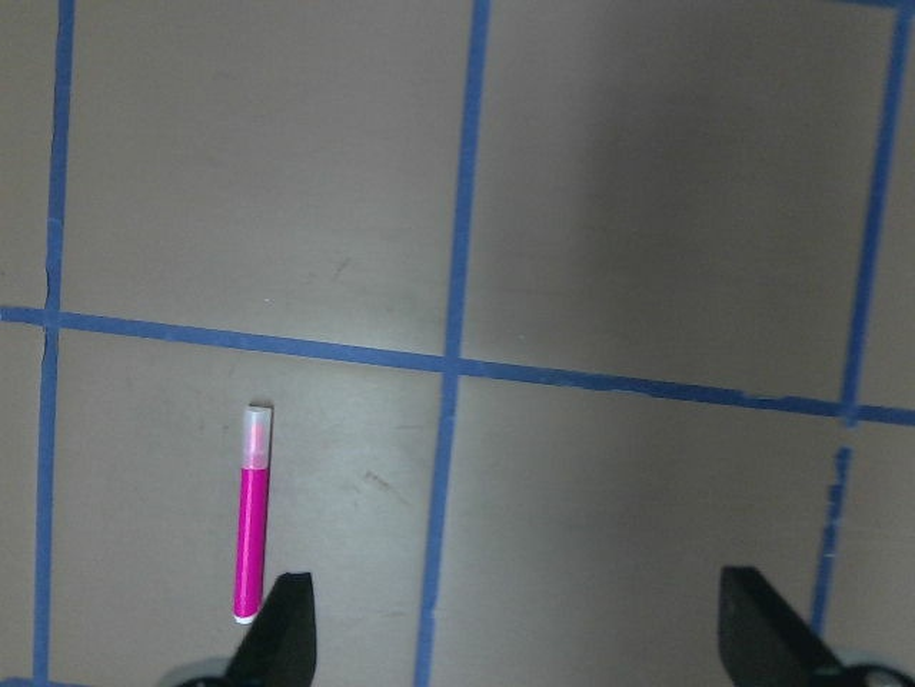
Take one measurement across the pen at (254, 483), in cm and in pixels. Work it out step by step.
Physical size ≈ 13.5 cm
Opposite edges: (246, 623), (259, 406)
Size in pixels = sqrt((259 - 246)^2 + (623 - 406)^2) = 217 px
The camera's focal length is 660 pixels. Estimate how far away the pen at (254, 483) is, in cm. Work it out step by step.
Depth = focal length * physical size / size in pixels = 660 * 13.5 / 217 = 41.1 cm
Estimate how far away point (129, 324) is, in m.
0.398
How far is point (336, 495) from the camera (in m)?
0.409
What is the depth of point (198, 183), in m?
0.389
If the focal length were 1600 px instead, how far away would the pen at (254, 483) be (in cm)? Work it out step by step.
Depth = focal length * physical size / size in pixels = 1600 * 13.5 / 217 = 99.5 cm
